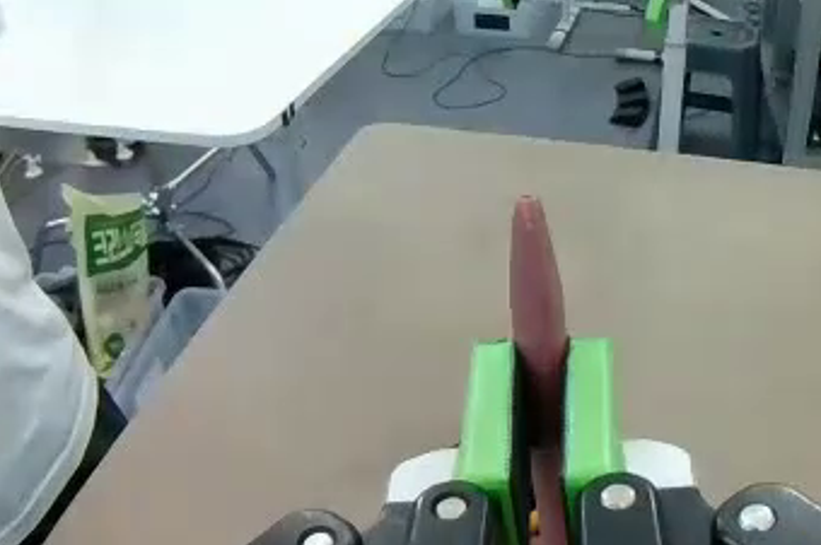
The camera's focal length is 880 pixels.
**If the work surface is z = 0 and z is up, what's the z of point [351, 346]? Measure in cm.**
0.0

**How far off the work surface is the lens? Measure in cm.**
43.6

